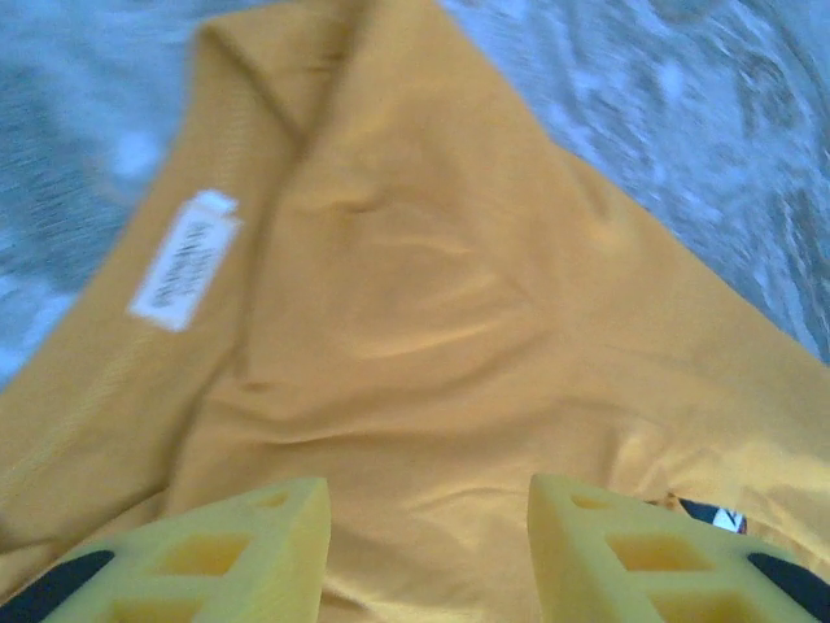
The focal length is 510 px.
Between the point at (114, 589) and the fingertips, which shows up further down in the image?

the point at (114, 589)

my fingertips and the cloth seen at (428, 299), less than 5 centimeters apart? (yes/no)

no

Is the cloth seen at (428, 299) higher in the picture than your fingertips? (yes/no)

yes

